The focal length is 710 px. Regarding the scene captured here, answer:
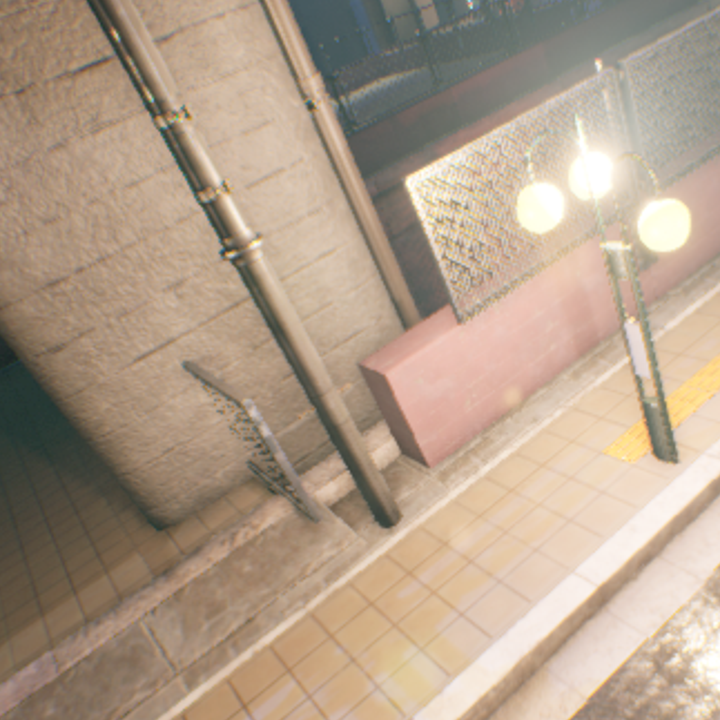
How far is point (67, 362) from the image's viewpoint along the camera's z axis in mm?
6151

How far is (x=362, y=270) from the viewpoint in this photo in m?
7.15

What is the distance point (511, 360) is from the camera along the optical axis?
20.4ft

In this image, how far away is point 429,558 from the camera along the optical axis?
5.10 meters

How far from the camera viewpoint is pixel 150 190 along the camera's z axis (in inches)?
244

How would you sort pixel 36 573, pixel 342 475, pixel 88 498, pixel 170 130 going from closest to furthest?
pixel 170 130 → pixel 342 475 → pixel 36 573 → pixel 88 498

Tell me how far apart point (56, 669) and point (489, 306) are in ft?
13.9

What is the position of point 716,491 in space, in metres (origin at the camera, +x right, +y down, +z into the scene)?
(2.49, 0.92, 4.56)

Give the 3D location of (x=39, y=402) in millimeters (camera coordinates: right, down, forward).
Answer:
(-4743, 772, 11998)

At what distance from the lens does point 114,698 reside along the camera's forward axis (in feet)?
16.8

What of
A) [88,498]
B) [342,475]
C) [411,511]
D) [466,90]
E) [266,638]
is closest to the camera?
[266,638]

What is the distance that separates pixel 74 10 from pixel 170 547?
4106 millimetres

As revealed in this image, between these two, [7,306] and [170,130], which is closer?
[170,130]

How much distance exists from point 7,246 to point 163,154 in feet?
4.33

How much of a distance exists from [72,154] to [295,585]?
3552mm

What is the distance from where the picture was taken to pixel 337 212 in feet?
22.8

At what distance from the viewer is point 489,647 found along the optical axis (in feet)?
13.5

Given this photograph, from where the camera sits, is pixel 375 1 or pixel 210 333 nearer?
pixel 210 333

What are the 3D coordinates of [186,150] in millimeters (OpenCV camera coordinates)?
(-924, -1142, 4507)

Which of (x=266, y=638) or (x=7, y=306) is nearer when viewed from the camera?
(x=266, y=638)

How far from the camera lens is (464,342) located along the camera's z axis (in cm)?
596

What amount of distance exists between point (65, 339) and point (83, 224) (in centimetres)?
89

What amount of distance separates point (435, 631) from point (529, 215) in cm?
267
